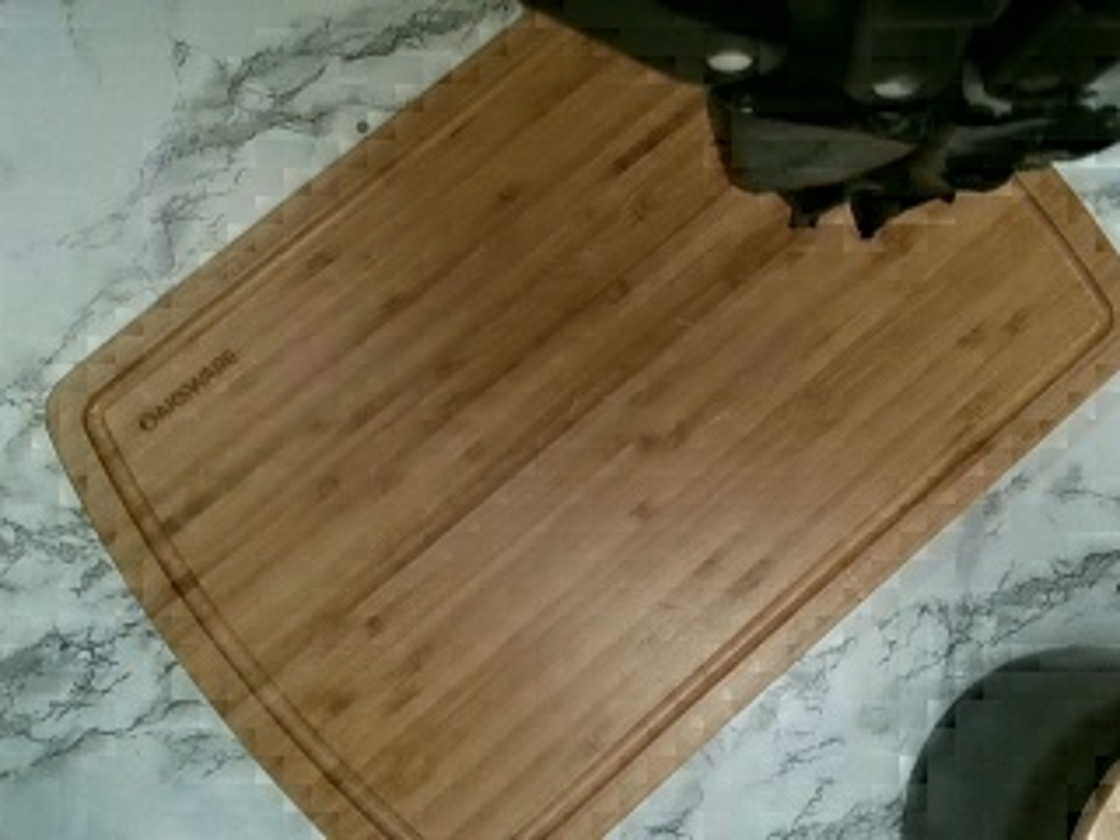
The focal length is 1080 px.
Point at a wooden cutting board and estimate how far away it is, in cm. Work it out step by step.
Position in the image: (593, 474)
Edges: (382, 131), (805, 648)
Apparent size = √((805 − 382)² + (648 − 131)²) = 668 px
Physical size ≈ 29.3 cm
Distance = focal length × physical size / apparent size = 1080 × 29.3 / 668 = 47.4 cm
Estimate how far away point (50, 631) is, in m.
0.460
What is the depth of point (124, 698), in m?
0.455
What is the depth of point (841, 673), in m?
0.462
